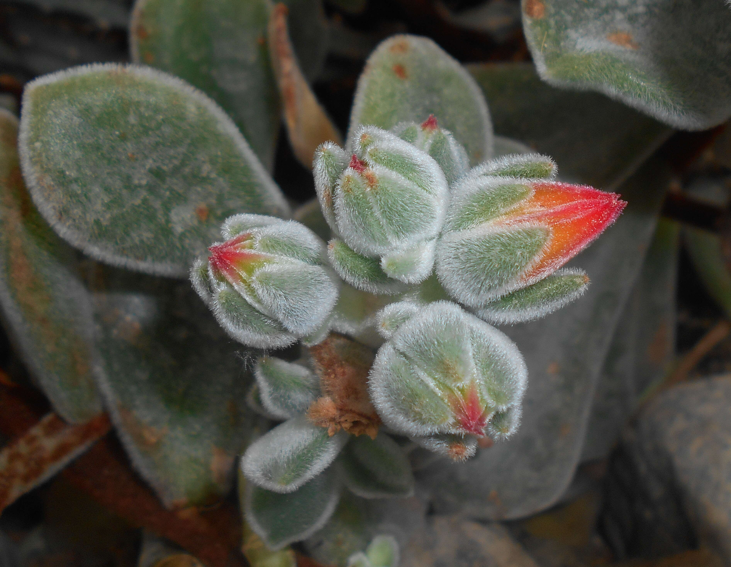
Side to side, the width of the oval succulent leaf @ (x=136, y=165) is about 2.2cm.
The maximum extent of the oval succulent leaf @ (x=136, y=165) is roughly 3.1cm.
The distance between the lens and the oval succulent leaf @ (x=136, y=165) is 8.9cm.
